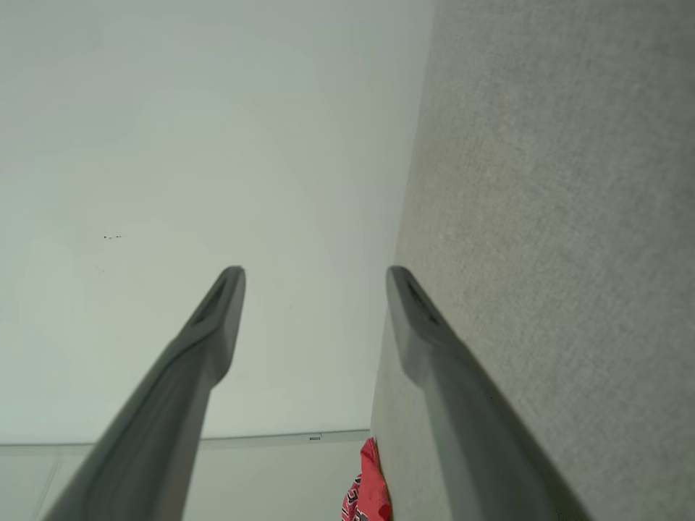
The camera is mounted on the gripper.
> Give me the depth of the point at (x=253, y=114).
The depth of the point at (x=253, y=114) is 551 mm.
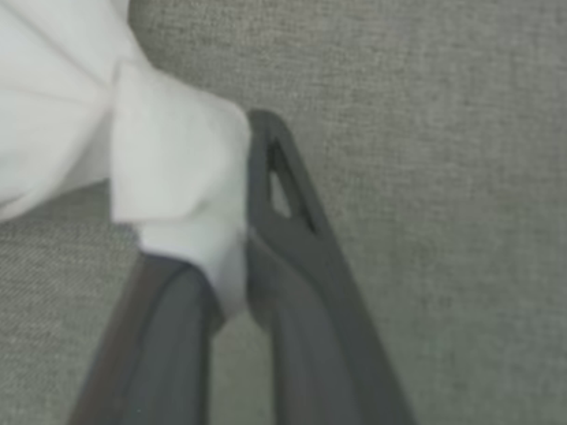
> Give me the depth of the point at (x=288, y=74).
The depth of the point at (x=288, y=74) is 164 mm.
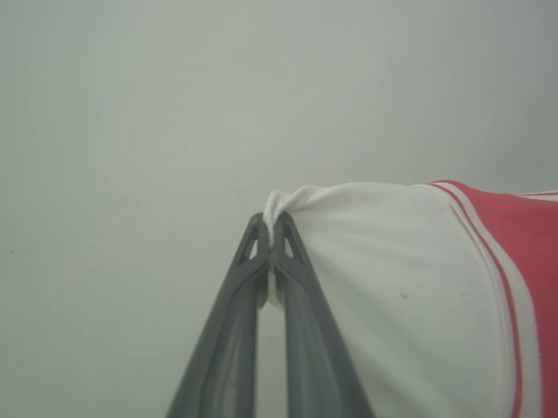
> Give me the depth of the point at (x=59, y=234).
The depth of the point at (x=59, y=234) is 506 mm.
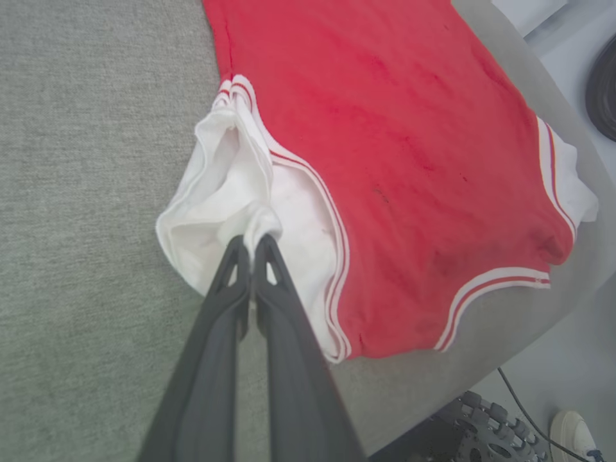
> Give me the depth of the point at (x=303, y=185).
The depth of the point at (x=303, y=185) is 174 mm.
